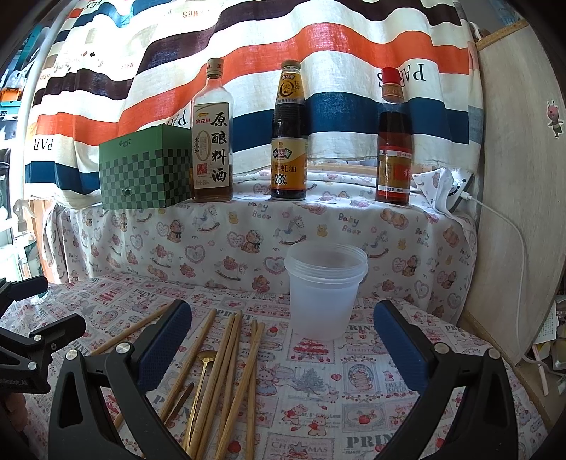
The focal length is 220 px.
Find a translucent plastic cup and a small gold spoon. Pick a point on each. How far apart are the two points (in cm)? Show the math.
Translucent plastic cup: at (324, 290), depth ≈ 21.6 cm
Small gold spoon: at (202, 375), depth ≈ 18.2 cm
Difference in the image plane ≈ 15.4 cm
Depth difference = 21.6 − 18.2 = 3.4 cm
Distance = √(difference in the image plane² + depth difference²) = √(15.4² + 3.4²) = 15.8 cm
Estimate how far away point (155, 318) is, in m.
0.26
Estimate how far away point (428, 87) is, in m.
0.23
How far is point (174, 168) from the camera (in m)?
0.31
